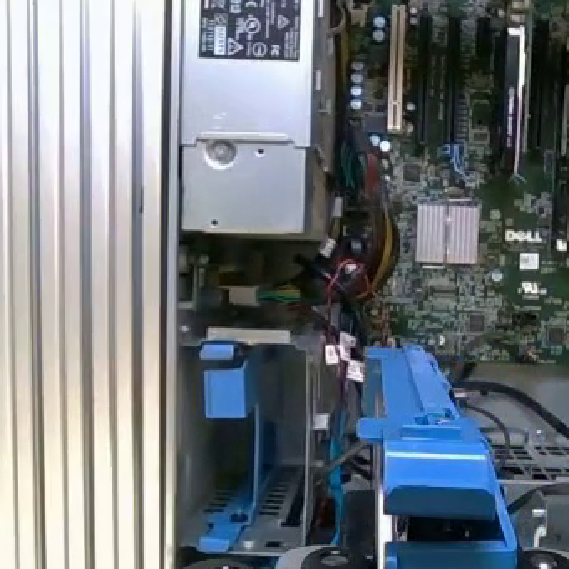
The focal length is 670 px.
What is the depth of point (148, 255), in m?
0.526
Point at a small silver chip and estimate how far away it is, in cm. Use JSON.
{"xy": [445, 226], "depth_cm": 48.2}
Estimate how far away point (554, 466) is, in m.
0.451
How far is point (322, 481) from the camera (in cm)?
39.8
